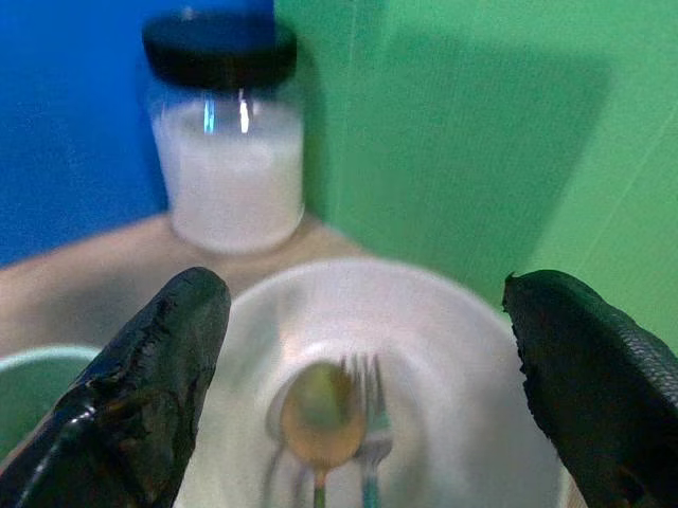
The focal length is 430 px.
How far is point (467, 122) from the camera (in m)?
0.22
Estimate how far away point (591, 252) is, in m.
0.21
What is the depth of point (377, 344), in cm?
21.9
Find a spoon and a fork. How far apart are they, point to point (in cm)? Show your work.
Spoon: pixel (321, 413), depth ≈ 20.3 cm
Fork: pixel (377, 441), depth ≈ 20.7 cm
Gap across the image ≈ 3.1 cm
Depth gap = 20.7 − 20.3 = 0.4 cm
Distance = √(gap across the image² + depth gap²) = √(3.1² + 0.4²) = 3.1 cm
